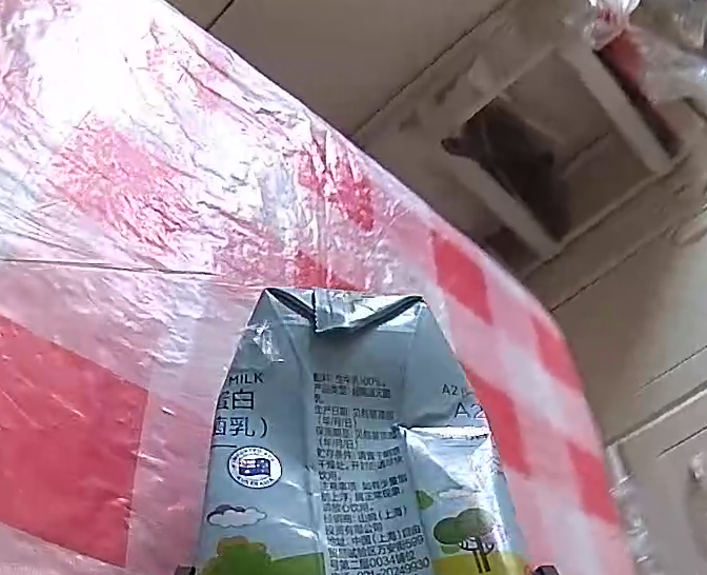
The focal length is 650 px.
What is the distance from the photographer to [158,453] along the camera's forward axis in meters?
0.160

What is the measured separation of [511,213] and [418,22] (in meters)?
0.398

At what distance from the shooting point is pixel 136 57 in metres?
0.282

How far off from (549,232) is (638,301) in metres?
0.249

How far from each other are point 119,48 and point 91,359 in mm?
178

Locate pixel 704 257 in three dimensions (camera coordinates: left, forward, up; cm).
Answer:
(-57.6, 96.4, 7.2)

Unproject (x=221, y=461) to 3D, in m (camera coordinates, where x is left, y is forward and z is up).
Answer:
(0.025, 0.115, -0.032)

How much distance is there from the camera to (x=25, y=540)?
0.383 ft

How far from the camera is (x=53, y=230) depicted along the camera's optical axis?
0.593 ft

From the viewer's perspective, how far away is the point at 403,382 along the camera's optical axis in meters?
0.138

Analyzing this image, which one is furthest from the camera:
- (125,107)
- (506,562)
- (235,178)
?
(235,178)

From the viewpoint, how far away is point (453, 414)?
133 millimetres

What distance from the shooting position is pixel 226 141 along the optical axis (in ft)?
0.968

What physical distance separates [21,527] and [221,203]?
0.538ft

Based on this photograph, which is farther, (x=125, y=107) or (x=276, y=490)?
(x=125, y=107)

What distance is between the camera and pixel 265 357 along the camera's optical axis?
0.444 feet

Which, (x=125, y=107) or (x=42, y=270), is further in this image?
(x=125, y=107)

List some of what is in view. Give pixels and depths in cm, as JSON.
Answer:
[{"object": "crushed milk carton", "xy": [366, 532], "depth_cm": 10.6}]
